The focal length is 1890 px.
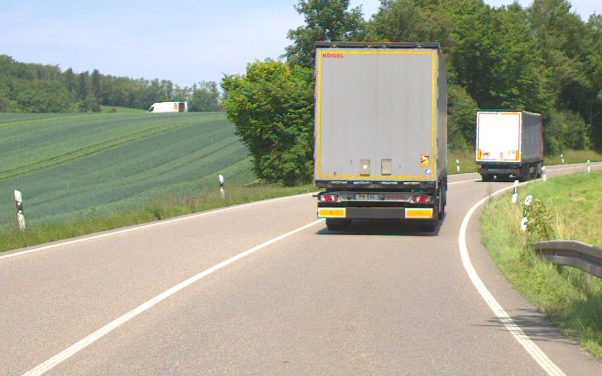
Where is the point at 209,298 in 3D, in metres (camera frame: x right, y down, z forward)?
(-1.00, 1.21, 20.82)

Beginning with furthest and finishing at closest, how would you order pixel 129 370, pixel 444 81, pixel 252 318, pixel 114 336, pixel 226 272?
pixel 444 81 → pixel 226 272 → pixel 252 318 → pixel 114 336 → pixel 129 370

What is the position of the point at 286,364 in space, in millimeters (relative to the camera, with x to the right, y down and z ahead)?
(-106, 1314, 14163)

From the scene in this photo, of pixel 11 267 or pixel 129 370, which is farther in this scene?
pixel 11 267

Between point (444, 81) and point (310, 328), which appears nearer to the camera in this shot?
point (310, 328)

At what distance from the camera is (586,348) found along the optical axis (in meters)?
15.9

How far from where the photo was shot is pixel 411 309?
1981 cm

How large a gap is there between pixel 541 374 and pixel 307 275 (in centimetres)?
1189

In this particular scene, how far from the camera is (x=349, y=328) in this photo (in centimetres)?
1739

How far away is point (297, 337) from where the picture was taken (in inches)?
648

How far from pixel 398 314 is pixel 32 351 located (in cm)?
487

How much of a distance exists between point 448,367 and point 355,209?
2424 centimetres

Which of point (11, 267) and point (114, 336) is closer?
point (114, 336)

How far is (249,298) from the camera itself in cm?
2107

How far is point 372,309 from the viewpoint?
1973cm

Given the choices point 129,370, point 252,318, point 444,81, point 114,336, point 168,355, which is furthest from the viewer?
point 444,81

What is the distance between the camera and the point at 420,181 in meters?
37.9

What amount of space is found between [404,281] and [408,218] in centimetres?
1505

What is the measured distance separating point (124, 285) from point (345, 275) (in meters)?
3.62

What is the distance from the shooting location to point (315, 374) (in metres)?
13.6

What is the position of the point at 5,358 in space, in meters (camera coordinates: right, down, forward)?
(-2.26, 1.30, 14.56)

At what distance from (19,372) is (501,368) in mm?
3570

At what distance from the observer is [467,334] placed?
55.5 ft
